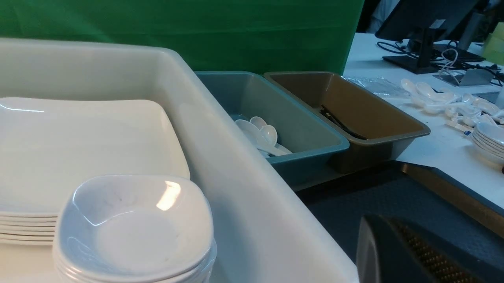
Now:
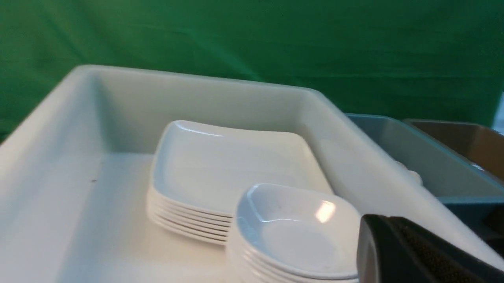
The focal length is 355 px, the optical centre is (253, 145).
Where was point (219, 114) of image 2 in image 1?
[55, 84]
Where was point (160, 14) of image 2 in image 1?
out of view
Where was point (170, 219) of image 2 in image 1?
out of view
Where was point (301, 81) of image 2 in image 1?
[153, 39]
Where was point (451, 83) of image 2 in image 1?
[305, 35]
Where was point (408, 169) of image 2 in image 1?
[266, 123]
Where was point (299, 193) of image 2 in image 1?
[141, 180]
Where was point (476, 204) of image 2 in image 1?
[319, 158]
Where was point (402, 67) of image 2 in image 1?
[258, 20]
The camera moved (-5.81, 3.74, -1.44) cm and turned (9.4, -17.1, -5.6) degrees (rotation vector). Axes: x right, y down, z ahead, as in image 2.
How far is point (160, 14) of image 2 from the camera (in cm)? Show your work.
In image 1: out of view, so can't triangulate
Depth ≈ 56.1 cm
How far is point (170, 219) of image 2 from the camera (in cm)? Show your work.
In image 1: out of view, so can't triangulate
Depth ≈ 41.1 cm
